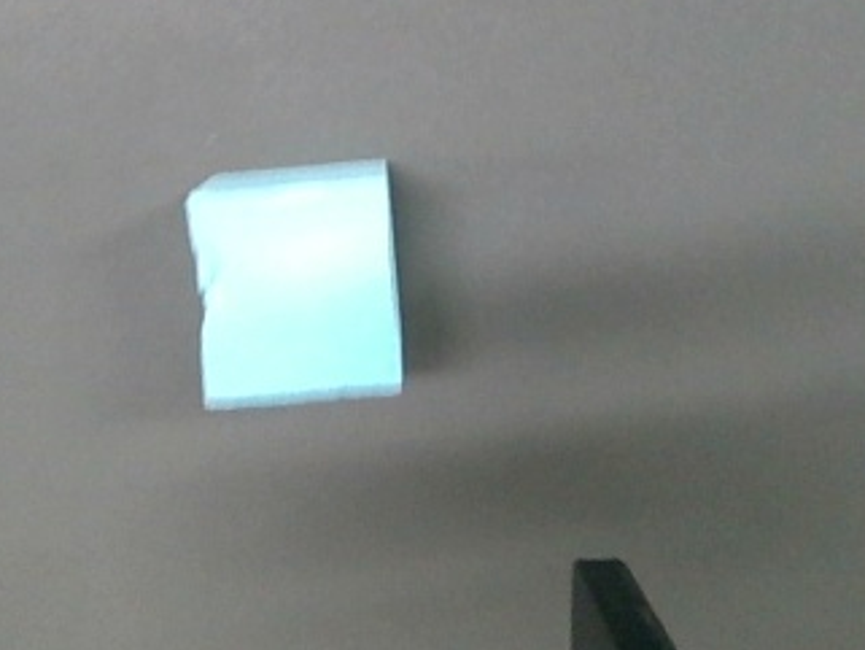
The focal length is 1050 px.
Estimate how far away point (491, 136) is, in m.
0.341
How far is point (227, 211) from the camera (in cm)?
28.0
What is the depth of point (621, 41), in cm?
33.5
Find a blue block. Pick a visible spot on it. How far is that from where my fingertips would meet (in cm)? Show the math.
Where the fingertips would meet: at (271, 630), depth: about 16.4 cm
Blue block: at (295, 244), depth: about 28.1 cm
Ahead = object depth - fingertip depth = 28.1 - 16.4 = 11.7 cm
Right of the fingertips: about -0.1 cm
Down from the fingertips: about -6.0 cm
Straight-line distance = sqrt(ahead^2 + right^2 + down^2) = sqrt(11.7^2 + (-0.1)^2 + (-6.0)^2) = 13.1 cm
